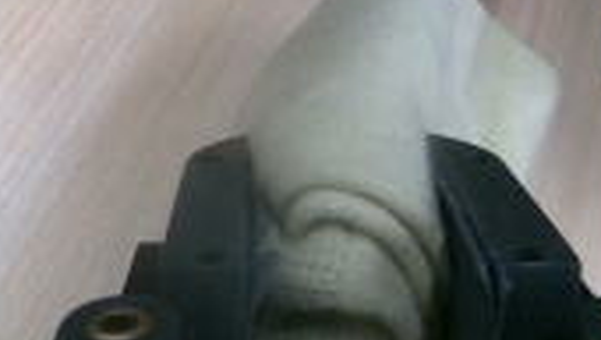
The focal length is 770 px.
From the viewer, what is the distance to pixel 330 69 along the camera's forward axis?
99mm

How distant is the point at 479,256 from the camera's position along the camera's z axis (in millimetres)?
77

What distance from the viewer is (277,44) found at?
0.527ft

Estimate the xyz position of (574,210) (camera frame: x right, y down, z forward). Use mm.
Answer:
(63, 9, 180)

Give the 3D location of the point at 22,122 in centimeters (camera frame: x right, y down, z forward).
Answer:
(-4.8, -0.8, 13.1)

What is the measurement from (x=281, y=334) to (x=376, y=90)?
33 mm

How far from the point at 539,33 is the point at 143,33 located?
0.347 feet

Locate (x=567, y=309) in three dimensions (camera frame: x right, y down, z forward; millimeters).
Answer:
(25, 13, 72)

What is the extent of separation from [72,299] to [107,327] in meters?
0.06

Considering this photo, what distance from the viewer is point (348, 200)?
0.09m

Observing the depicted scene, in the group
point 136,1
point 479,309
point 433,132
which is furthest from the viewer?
point 136,1

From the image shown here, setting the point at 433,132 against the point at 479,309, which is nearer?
the point at 479,309

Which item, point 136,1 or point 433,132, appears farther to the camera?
point 136,1

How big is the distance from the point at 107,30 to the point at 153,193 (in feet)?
0.11

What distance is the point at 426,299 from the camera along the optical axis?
8.6 centimetres

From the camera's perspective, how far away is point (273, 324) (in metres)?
0.09

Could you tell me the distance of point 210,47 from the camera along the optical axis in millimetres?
153

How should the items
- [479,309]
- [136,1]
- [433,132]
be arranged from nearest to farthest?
[479,309], [433,132], [136,1]

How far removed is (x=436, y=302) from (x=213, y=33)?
0.287 feet

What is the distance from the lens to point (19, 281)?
12.0cm

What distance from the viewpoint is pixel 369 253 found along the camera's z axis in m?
0.09

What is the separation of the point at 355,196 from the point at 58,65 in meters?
0.07
